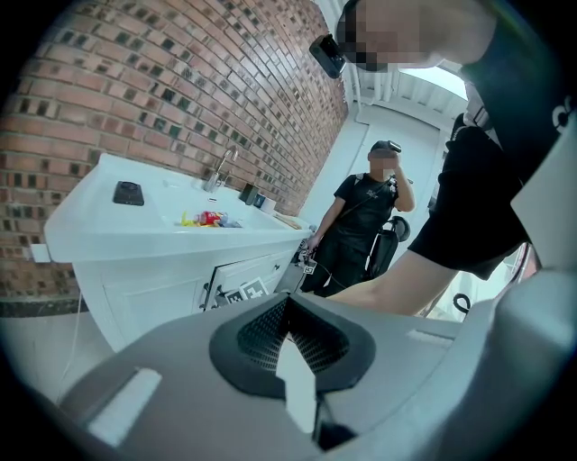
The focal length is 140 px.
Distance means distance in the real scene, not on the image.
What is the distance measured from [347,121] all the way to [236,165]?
6.056 feet

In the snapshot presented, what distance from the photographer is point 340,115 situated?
1420 millimetres

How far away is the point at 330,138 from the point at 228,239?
1.835 metres

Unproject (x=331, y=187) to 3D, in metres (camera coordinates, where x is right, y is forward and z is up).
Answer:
(0.573, 1.727, 0.547)

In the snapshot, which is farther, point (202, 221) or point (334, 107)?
point (334, 107)

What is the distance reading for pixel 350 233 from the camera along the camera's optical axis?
870mm

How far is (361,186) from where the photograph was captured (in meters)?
0.869

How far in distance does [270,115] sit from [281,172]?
482 millimetres

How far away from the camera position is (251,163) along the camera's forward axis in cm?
84.0

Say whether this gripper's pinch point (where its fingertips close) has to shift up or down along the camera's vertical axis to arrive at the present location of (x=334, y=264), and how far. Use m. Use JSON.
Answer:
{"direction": "down", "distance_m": 0.193}

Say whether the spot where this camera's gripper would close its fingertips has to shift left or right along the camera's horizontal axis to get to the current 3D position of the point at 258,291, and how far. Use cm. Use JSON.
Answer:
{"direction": "left", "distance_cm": 8.7}

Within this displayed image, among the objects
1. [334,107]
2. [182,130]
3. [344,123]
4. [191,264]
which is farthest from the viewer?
[344,123]

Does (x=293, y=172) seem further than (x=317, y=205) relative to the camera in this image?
No

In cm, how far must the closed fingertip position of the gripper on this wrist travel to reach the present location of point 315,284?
92.4

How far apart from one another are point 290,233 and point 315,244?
1.369 ft

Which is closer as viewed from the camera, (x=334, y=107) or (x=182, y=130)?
(x=182, y=130)

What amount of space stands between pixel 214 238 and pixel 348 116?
2349 mm

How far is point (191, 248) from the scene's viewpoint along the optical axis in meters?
0.226

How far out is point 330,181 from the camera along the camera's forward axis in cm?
172.8

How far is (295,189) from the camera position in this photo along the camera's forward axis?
1.489 meters

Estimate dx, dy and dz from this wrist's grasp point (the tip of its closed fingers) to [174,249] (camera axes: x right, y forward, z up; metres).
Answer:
(-0.206, 0.086, 0.017)

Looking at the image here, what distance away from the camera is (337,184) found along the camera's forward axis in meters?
1.693

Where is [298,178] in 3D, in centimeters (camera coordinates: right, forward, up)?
(11.7, 143.7, 54.9)

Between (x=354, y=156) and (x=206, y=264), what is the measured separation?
1964 millimetres

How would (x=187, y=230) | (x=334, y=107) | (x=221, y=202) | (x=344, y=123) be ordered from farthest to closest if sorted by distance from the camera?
(x=344, y=123) → (x=334, y=107) → (x=221, y=202) → (x=187, y=230)

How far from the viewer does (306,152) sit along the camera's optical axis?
1273 mm

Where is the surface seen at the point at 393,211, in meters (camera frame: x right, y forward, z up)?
(1.222, 1.348, 0.205)
